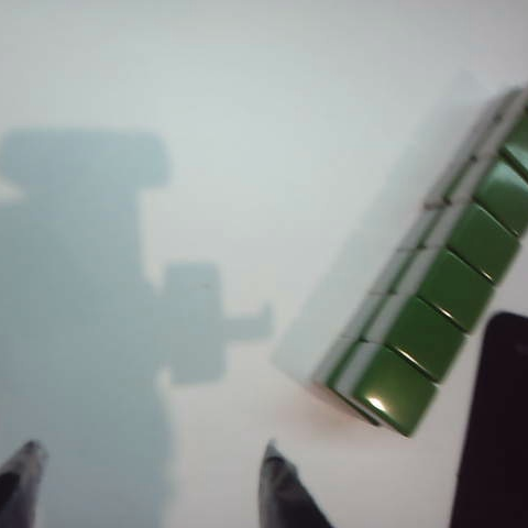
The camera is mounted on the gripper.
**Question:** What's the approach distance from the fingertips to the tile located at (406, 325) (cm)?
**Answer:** It's 16.0 cm.

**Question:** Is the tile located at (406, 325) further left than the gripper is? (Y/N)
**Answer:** N

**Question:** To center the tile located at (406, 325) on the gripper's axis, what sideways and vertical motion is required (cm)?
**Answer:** Move 12.2 cm right and 8.2 cm down.

